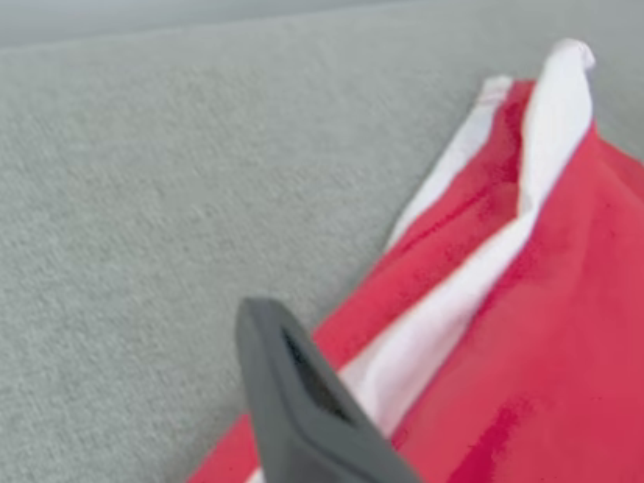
From the camera, how far is the point at (105, 218)? Roughly is fine.
=> 0.27 metres
How far is the point at (373, 59) from where the picture was taken? Roughly is fine.
=> 0.40 metres
As seen in the photo, which lies farther from the camera: the point at (496, 477) or the point at (74, 7)?
=> the point at (74, 7)
The point at (92, 94) — depth? Roughly is fine.
=> 0.31 metres
Say which is more distant from the camera: the point at (287, 246) or the point at (203, 349).
=> the point at (287, 246)
Now find how far the point at (203, 349) is from the point at (74, 7). Roughly is fine.
=> 0.36 metres
